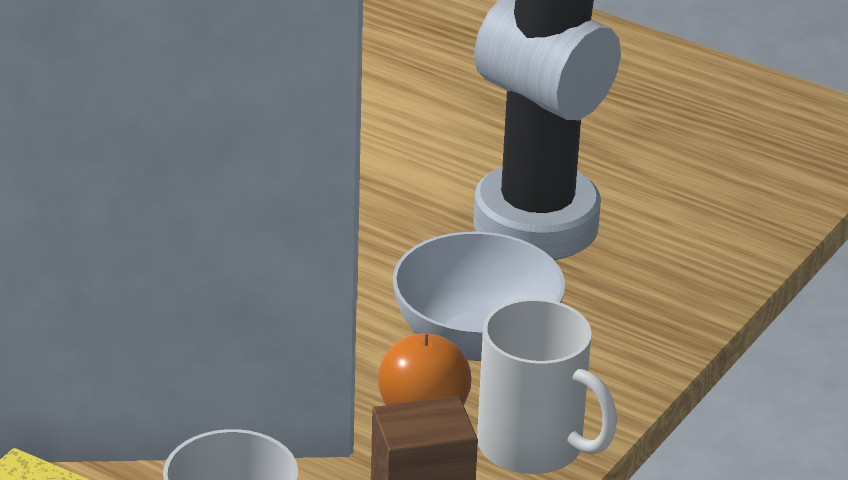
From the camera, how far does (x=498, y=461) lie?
6.057 feet

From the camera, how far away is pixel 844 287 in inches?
140.08

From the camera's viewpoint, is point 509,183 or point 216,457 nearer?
point 216,457

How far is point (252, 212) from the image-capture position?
1.724 meters

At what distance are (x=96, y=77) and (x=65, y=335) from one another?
0.691 ft

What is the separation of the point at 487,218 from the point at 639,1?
7.221 feet

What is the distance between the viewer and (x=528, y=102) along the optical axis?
78.75 inches

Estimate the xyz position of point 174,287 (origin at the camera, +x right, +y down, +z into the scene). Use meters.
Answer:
(-0.171, 0.033, 1.755)

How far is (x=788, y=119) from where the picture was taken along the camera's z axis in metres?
2.250

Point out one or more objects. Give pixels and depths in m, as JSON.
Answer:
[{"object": "mug", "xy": [538, 394], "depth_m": 1.801}]

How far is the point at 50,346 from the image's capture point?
1777mm

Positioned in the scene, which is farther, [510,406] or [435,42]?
[435,42]

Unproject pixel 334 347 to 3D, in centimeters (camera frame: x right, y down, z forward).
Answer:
(-6.3, 7.5, 179.4)

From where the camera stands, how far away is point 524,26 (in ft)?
6.468

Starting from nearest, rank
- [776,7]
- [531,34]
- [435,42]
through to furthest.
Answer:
[531,34] < [435,42] < [776,7]

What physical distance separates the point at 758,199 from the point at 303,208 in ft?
1.818

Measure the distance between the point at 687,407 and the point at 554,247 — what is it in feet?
0.618

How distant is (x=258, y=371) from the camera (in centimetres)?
180.2
